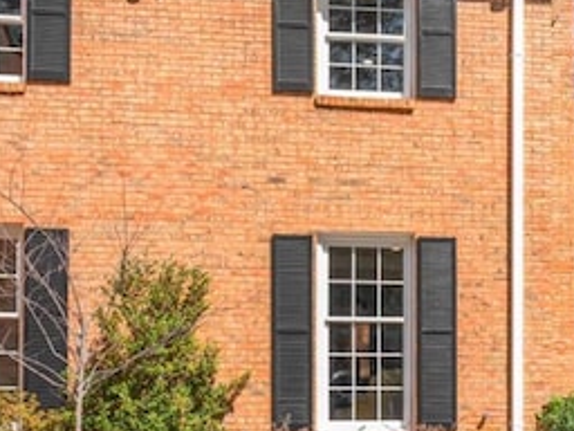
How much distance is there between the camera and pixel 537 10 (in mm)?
8609

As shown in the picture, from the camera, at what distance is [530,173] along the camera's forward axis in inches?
331

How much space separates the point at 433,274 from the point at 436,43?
2300 millimetres

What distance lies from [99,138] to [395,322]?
3309 mm

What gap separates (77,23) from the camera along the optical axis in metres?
8.72

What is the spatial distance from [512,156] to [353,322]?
90.6 inches

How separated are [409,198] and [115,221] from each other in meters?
2.78

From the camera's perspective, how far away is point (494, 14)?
8.56 m

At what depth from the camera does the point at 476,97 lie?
8.49 metres

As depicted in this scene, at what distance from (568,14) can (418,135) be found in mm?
2342

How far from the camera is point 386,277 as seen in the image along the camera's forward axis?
28.3ft

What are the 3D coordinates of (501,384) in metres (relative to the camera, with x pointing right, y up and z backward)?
(2.11, -1.68, -8.26)

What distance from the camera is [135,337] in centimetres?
793

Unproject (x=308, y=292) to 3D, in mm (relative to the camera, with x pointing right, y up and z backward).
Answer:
(217, -746, -8373)

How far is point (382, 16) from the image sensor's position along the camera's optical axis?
349 inches

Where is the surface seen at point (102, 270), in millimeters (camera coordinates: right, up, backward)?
(-1679, -521, -8499)

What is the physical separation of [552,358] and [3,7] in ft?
21.1

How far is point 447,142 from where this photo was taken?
8.46 meters
